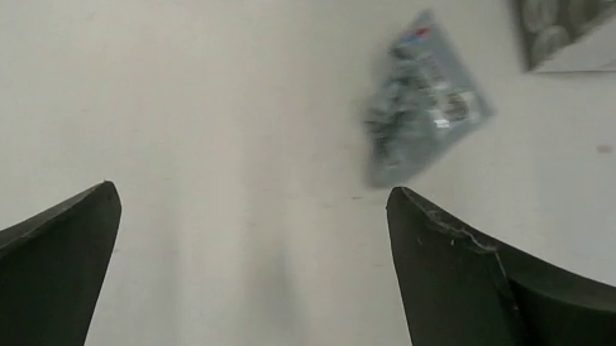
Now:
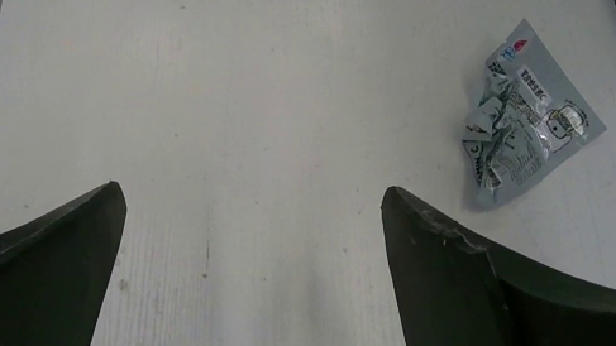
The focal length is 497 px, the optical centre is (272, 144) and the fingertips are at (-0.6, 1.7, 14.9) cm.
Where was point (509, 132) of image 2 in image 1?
[408, 115]
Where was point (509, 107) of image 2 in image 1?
[410, 91]
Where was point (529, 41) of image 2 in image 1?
[431, 28]
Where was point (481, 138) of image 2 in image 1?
[382, 120]
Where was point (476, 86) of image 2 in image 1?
[379, 70]
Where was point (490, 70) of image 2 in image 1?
[392, 55]
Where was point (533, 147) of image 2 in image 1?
[429, 128]
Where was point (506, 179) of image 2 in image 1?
[404, 159]
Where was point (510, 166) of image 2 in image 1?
[408, 146]
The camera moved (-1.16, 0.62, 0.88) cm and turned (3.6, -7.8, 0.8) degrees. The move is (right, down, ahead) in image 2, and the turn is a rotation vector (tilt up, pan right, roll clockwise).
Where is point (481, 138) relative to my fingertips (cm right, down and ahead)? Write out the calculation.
Match in image 1: (382, 120)
Lens distortion: small
Corrected for the turn = (382, 120) rotated by (-3.6, 7.8, -0.8) degrees = (455, 149)
Disparity in x = 455 − 481 = -26 px
Pixels from centre = 455 − 272 = 183 px
Depth = (focal length × move right − pixels from centre × move ahead) ÷ disparity = (497 × (-1.16) − 183 × 0.88) ÷ (-26) = (-576.52 − 161.04) ÷ (-26) = -737.56 ÷ (-26) = 28.4 cm
Right of the camera = (x − centre x) × depth ÷ focal length = (481 − 272) × 28.4 ÷ 497 = 11.9 cm
Down from the camera = (y − centre y) × depth ÷ focal length = (138 − 144) × 28.4 ÷ 497 = -0.3 cm
From the fingertips = (right, down, depth) − fingertips = (11.9, -0.3, 28.4) − (-0.6, 1.7, 14.9) = (12.5, -2.0, 13.5) cm
Between the fingers? no
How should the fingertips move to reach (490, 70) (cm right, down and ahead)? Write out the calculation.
Match in image 1: (392, 55)
Lens distortion: small
Corrected for the turn = (392, 55) rotated by (-3.6, 7.8, -0.8) degrees = (464, 82)
Disparity in x = 464 − 490 = -26 px
Pixels from centre = 464 − 272 = 192 px
Depth = (focal length × move right − pixels from centre × move ahead) ÷ disparity = (497 × (-1.16) − 192 × 0.88) ÷ (-26) = (-576.52 − 168.96) ÷ (-26) = -745.48 ÷ (-26) = 28.7 cm
Right of the camera = (x − centre x) × depth ÷ focal length = (490 − 272) × 28.7 ÷ 497 = 12.6 cm
Down from the camera = (y − centre y) × depth ÷ focal length = (70 − 144) × 28.7 ÷ 497 = -4.3 cm
From the fingertips = (right, down, depth) − fingertips = (12.6, -4.3, 28.7) − (-0.6, 1.7, 14.9) = (13.2, -6.0, 13.8) cm
Between the fingers? no
